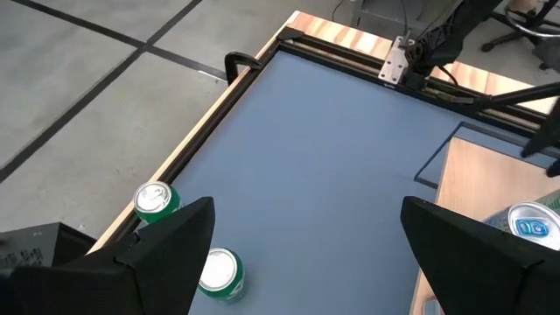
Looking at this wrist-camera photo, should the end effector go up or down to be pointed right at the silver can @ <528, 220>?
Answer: down
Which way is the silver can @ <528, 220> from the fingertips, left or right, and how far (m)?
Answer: right by 0.223
